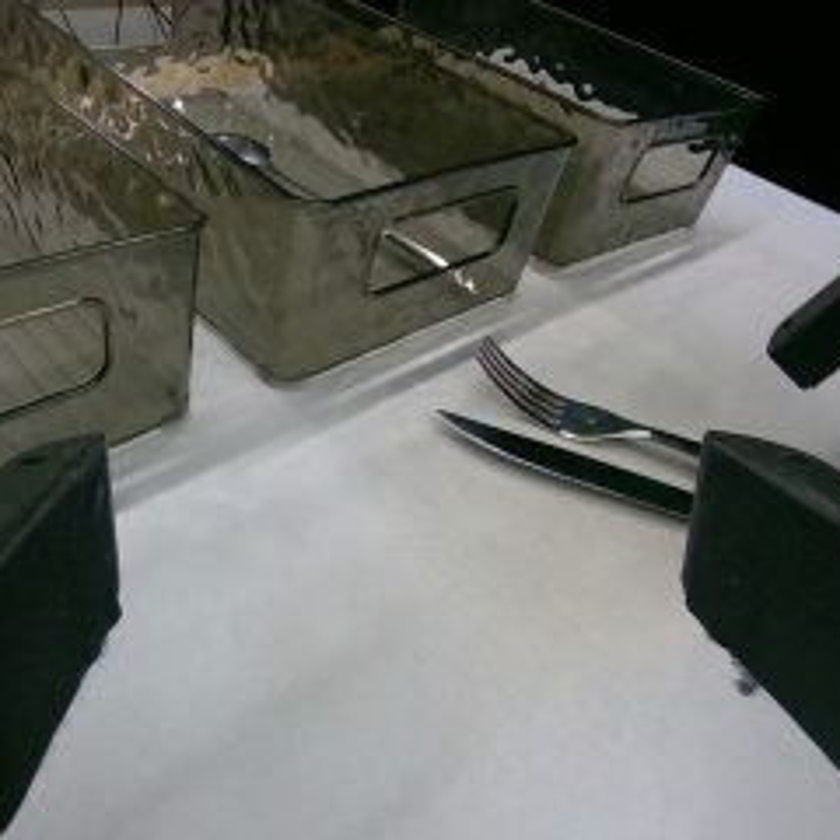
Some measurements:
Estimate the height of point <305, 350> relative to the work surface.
1.6 cm
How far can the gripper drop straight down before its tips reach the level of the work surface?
10.4 cm
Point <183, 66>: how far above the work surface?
1.9 cm
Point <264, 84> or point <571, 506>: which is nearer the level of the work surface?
Point <571, 506>
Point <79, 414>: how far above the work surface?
2.2 cm
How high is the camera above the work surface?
18.3 cm
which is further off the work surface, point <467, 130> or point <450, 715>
Point <467, 130>
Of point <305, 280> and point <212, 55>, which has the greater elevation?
Point <305, 280>
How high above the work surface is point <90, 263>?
7.2 cm
